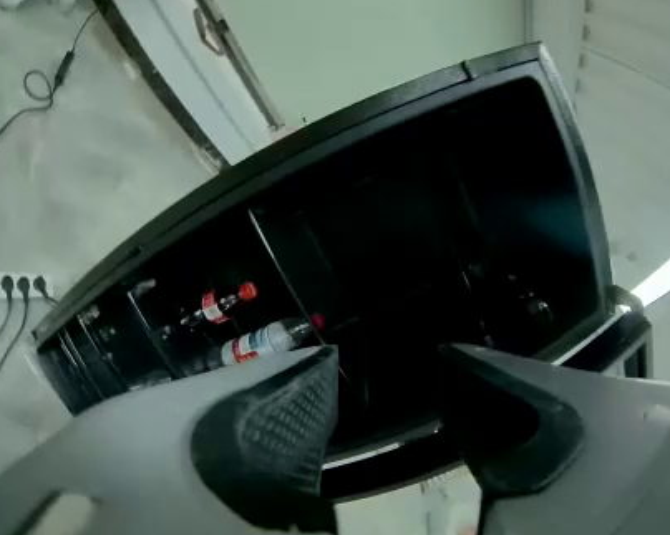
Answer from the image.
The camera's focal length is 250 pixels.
- the spot at (576, 206) distance to camera: 19.5 cm
- the spot at (551, 40) distance to camera: 90.6 cm
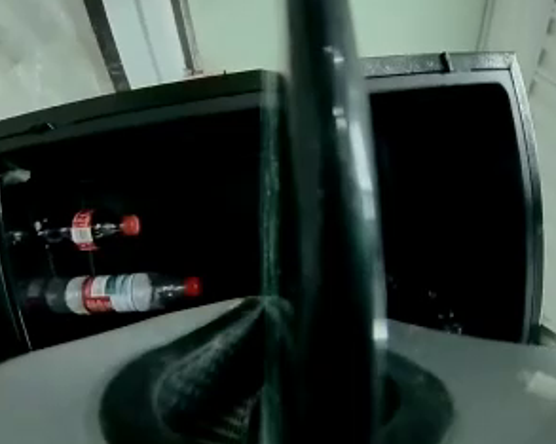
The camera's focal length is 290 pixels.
- the spot at (211, 46) distance to camera: 139.5 cm
- the spot at (443, 46) distance to camera: 155.6 cm
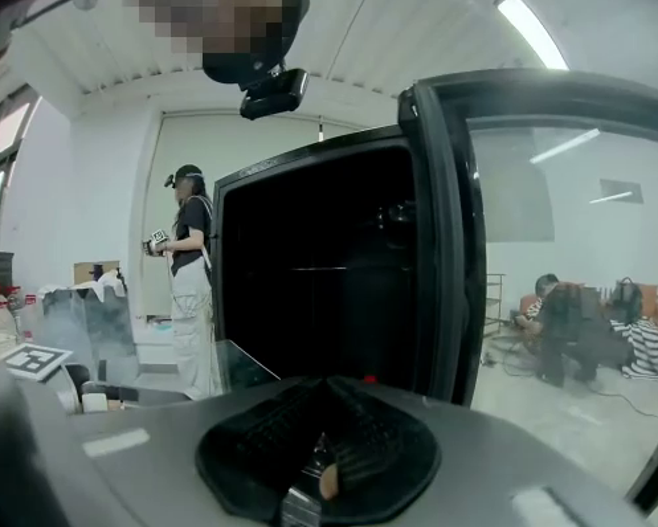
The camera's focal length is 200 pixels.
- the spot at (215, 240) distance to camera: 31.8 cm
- the spot at (141, 287) distance to camera: 132.4 cm
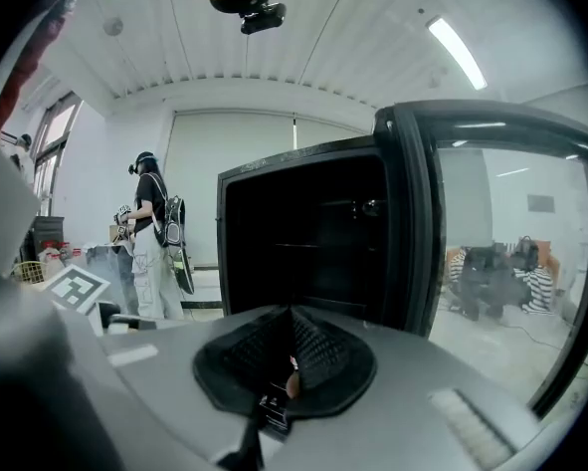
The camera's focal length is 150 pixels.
- the spot at (204, 266) distance to camera: 160.5 cm
- the spot at (427, 203) distance to camera: 10.2 cm
